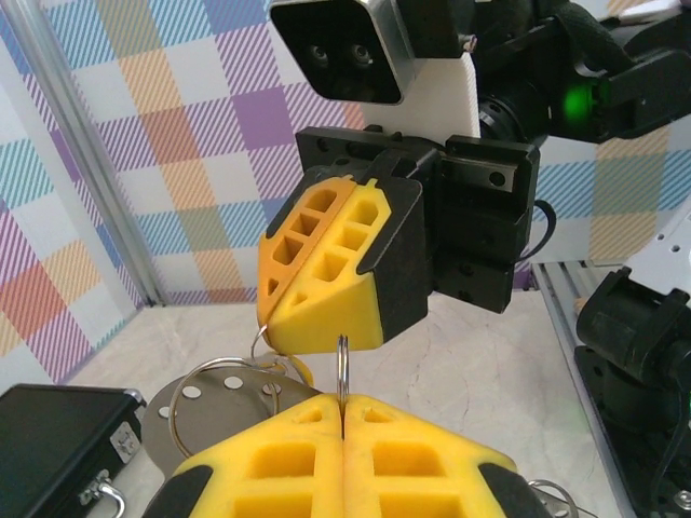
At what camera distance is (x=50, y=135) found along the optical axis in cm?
70.3

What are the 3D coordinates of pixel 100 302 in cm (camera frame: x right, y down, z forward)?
(-43.9, 7.8, 77.6)

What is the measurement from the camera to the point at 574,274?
645 mm

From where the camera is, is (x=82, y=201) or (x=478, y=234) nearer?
(x=478, y=234)

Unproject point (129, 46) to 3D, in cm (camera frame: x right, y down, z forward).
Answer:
(-33.3, -33.8, 66.4)

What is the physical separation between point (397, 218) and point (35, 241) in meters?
0.724

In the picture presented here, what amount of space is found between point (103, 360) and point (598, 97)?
74.2cm

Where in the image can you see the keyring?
(342, 372)

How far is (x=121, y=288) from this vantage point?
2.717 feet

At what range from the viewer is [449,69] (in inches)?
5.76

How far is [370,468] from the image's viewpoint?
63mm

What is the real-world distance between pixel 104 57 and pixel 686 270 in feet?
2.670

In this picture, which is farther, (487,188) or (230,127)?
(230,127)

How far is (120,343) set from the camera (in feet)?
2.360

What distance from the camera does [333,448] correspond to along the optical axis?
0.069 meters

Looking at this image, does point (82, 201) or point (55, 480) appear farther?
point (82, 201)

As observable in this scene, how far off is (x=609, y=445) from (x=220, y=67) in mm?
693

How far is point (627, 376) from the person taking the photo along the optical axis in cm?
37.1
